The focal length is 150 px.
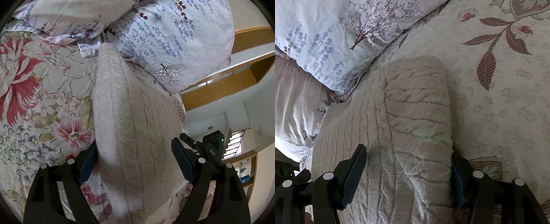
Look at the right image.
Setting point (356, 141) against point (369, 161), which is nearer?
point (369, 161)

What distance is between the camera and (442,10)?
18.3 centimetres

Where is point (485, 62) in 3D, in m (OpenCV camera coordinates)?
(0.067, -0.044, 0.119)

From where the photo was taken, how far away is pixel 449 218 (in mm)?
70

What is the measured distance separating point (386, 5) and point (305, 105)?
0.298 meters

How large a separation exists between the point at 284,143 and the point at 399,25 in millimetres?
525

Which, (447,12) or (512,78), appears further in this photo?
(447,12)

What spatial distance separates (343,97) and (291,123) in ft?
0.655

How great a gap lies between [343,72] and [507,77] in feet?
0.876

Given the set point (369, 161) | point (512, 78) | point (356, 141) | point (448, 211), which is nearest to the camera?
point (448, 211)

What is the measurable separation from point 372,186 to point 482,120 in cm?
10.0

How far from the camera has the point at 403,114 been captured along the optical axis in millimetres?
116

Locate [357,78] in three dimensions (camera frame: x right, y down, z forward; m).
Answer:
(-0.114, -0.069, 0.292)

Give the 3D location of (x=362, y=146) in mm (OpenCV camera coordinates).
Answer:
(-39, 28, 111)

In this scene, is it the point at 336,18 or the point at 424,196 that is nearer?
the point at 424,196

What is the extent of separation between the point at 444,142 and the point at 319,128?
37.6 cm

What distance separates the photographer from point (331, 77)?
0.268 metres

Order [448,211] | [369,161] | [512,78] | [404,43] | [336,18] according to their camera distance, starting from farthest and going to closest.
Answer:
[404,43], [336,18], [369,161], [512,78], [448,211]

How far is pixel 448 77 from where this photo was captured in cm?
14.5

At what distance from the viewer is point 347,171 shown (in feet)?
0.269

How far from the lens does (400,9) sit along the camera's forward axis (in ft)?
0.577

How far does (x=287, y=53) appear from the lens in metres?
0.225

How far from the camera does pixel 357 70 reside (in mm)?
271
